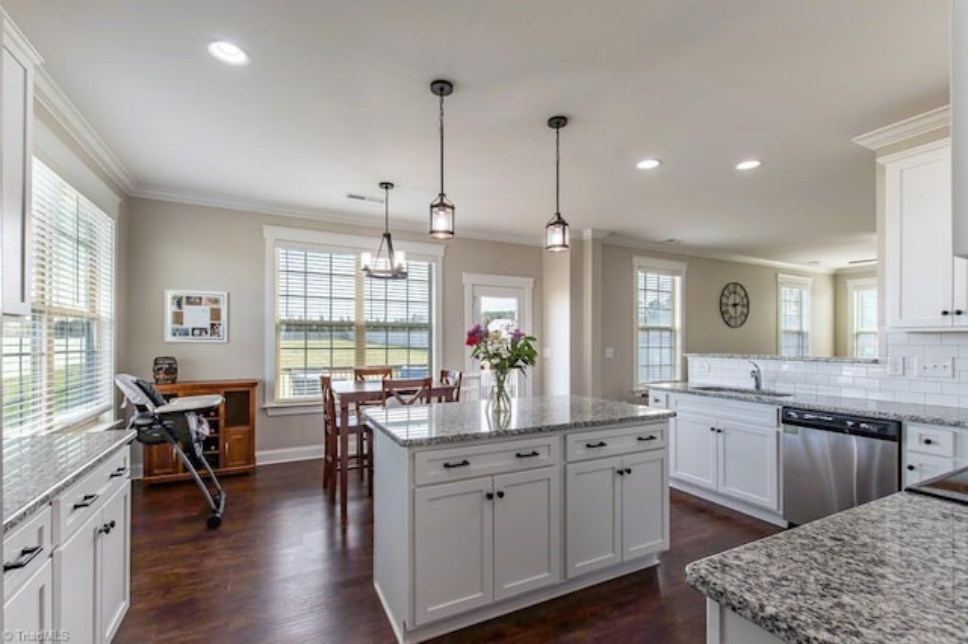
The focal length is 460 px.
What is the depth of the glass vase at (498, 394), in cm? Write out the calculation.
Opposite edges: (502, 370), (500, 413)
Real span ≈ 24.8 cm
Span in the image = √((502 − 500)² + (413 − 370)²) = 43 px
Depth = focal length × real span / span in the image = 460 × 24.8 / 43 = 265.3 cm
